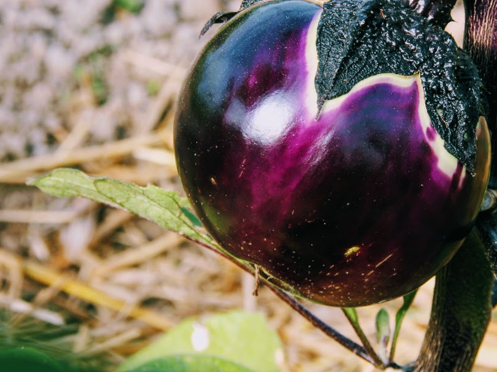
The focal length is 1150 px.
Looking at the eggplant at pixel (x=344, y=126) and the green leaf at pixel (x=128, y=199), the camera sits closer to the eggplant.
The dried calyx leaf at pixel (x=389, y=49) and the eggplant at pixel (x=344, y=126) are 2.7 cm apart.
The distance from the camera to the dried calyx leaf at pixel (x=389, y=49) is 30.5 cm.
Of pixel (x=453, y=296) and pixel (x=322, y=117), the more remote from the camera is pixel (x=453, y=296).
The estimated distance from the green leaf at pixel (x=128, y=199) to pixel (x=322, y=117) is 11.7 cm.
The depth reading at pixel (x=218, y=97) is 30.3 cm.
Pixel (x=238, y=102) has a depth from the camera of 30.0 cm.
